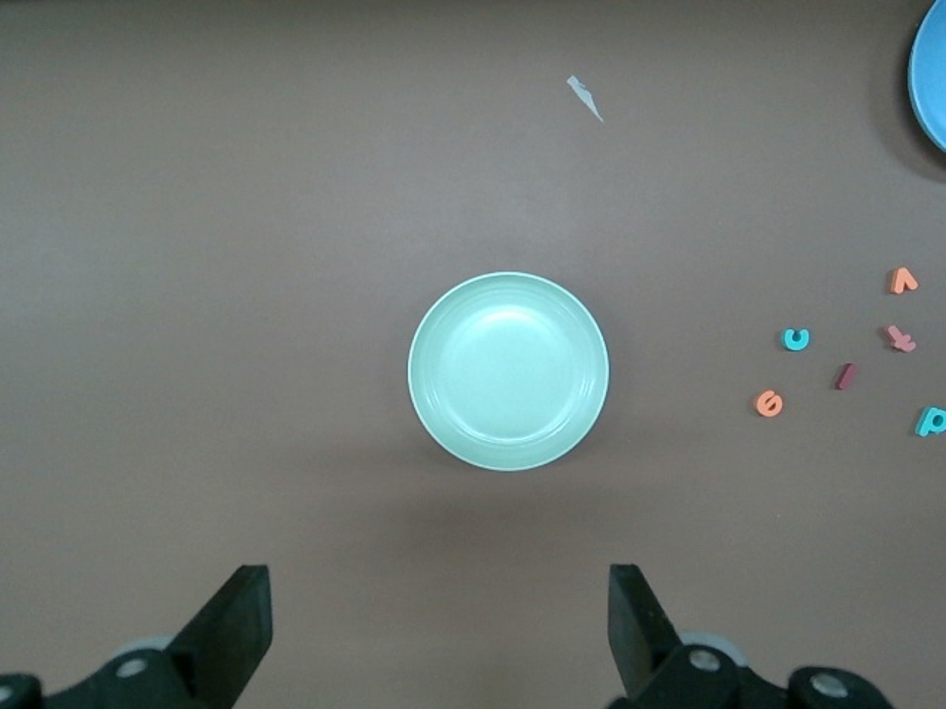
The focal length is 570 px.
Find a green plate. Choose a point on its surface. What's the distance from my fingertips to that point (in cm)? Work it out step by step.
Where the fingertips would meet: pixel (441, 577), depth ≈ 16.4 cm
Green plate: pixel (507, 362), depth ≈ 58.0 cm
Forward = object depth − fingertip depth = 58.0 − 16.4 = 41.6 cm
Right of the fingertips ≈ 4.1 cm
Down from the fingertips ≈ -6.1 cm
Distance = √(forward² + right² + down²) = √(41.6² + 4.1² + (-6.1)²) = 42.2 cm
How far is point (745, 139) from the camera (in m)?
0.565
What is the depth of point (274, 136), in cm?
57.3
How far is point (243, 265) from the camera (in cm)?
58.5
